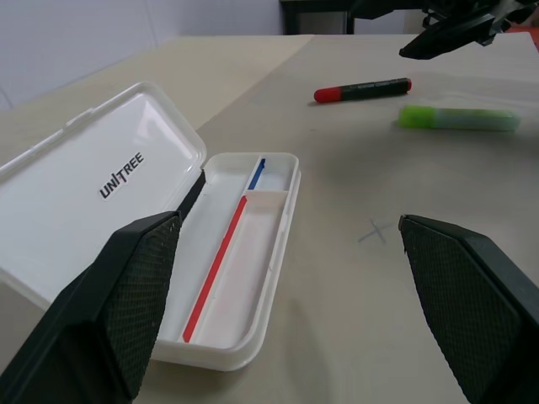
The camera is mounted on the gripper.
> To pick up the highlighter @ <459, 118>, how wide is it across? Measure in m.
I'd say 0.022 metres.
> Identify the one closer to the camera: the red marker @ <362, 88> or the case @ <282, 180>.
The case is nearer the lens.
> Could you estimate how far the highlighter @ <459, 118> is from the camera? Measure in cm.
Roughly 34.1 centimetres from the viewpoint.
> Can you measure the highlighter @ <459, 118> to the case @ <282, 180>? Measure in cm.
I get 20.5 centimetres.
